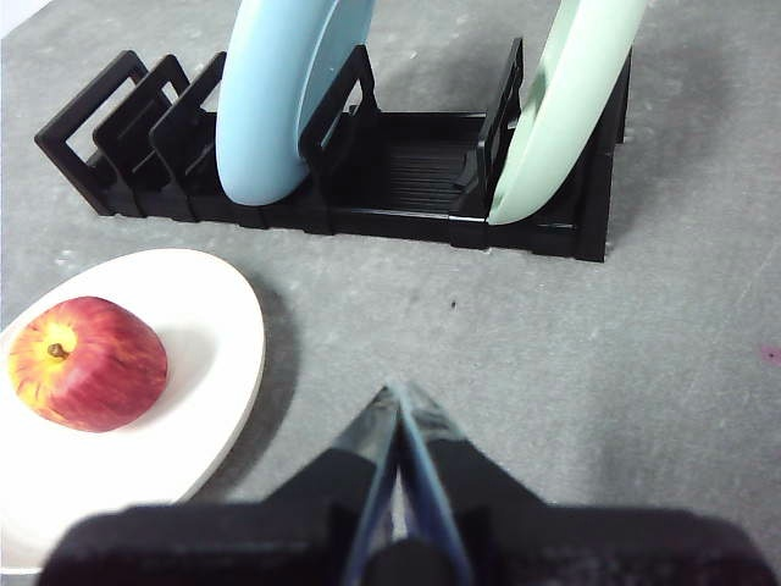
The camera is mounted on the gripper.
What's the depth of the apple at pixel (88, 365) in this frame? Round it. 0.27 meters.
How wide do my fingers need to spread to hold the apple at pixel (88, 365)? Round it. 0.07 meters.
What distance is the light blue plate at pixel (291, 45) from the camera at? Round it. 0.27 meters.
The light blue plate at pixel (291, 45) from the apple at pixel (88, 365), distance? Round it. 0.18 meters.
